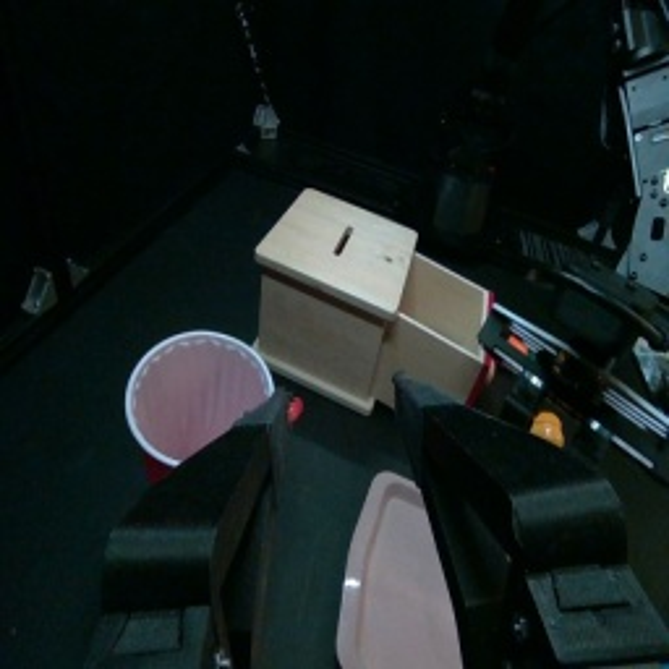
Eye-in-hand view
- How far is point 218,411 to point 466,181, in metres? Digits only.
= 0.514
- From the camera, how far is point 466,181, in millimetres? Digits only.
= 667
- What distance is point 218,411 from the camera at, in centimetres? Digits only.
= 32.8
